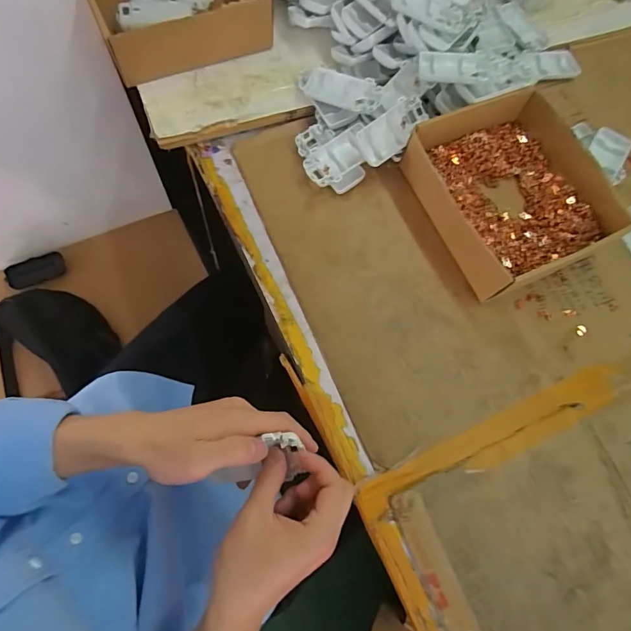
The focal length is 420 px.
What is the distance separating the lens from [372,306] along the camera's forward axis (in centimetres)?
48.6

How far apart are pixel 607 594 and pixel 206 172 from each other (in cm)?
61.5

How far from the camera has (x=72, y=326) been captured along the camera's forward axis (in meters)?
0.812

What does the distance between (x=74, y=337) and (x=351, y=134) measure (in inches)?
25.45

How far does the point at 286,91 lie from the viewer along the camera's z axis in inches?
21.62

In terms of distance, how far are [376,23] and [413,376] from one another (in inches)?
17.07

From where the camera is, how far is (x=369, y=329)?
1.559ft

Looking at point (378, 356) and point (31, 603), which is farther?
point (378, 356)

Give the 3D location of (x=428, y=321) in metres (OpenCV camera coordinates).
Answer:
(0.129, 0.007, 0.484)

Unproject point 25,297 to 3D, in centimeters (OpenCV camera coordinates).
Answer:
(-54.4, -3.4, 78.4)

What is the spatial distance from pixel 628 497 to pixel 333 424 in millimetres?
305

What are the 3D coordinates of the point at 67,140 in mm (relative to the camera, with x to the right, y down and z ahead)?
(-384, -271, 646)

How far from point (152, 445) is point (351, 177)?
369mm

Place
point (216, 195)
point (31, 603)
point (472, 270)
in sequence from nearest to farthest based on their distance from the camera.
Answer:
point (31, 603) < point (472, 270) < point (216, 195)

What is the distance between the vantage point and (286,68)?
565 mm

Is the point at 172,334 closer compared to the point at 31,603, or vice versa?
the point at 31,603

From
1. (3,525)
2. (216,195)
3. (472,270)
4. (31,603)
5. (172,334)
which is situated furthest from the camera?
(172,334)

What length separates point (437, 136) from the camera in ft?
1.668

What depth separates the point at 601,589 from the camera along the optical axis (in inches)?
15.96

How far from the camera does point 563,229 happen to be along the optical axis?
499mm

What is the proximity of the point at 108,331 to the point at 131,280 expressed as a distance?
0.384 ft

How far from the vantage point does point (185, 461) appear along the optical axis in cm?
31.6

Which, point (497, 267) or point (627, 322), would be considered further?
point (627, 322)
